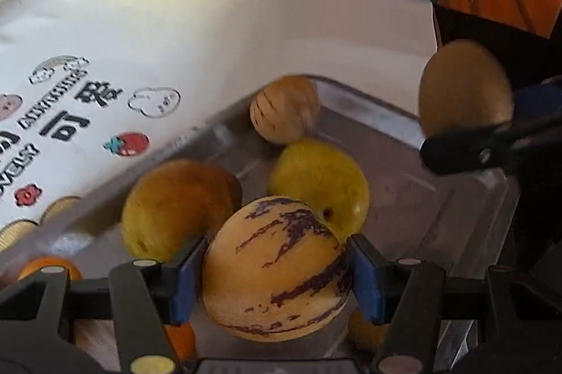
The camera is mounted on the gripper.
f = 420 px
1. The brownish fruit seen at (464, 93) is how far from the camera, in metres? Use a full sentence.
From the viewpoint of this photo, the brownish fruit seen at (464, 93) is 0.185 m away.
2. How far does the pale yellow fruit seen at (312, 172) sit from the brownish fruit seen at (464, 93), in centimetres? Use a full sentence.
The brownish fruit seen at (464, 93) and the pale yellow fruit seen at (312, 172) sit about 8.4 cm from each other.
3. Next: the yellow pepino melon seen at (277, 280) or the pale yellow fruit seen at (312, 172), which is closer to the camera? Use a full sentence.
For the yellow pepino melon seen at (277, 280) versus the pale yellow fruit seen at (312, 172), closer to the camera is the yellow pepino melon.
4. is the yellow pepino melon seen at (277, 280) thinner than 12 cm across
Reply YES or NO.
YES
